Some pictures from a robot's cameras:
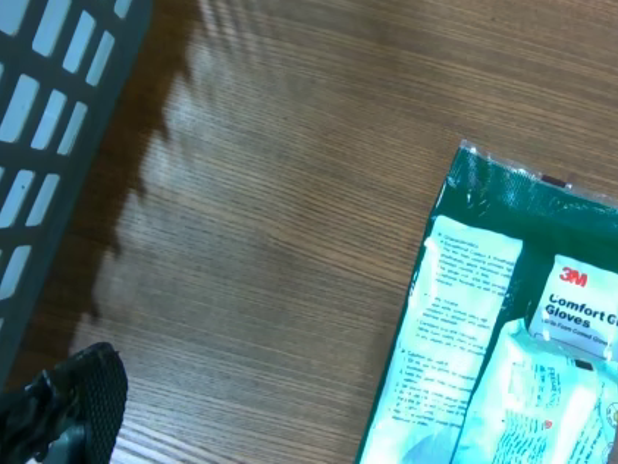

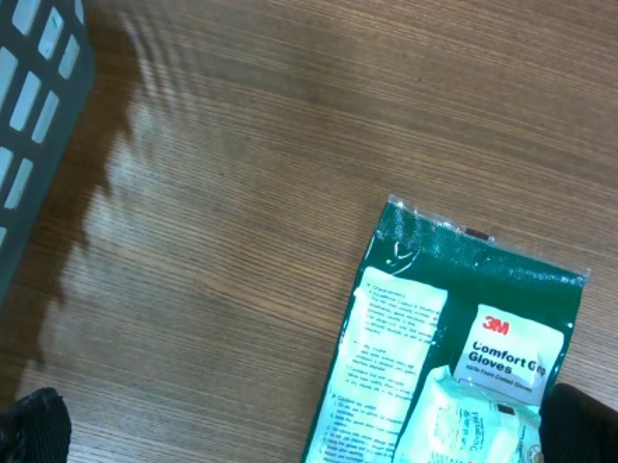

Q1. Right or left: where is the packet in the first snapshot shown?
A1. right

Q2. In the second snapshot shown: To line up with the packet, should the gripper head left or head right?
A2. right

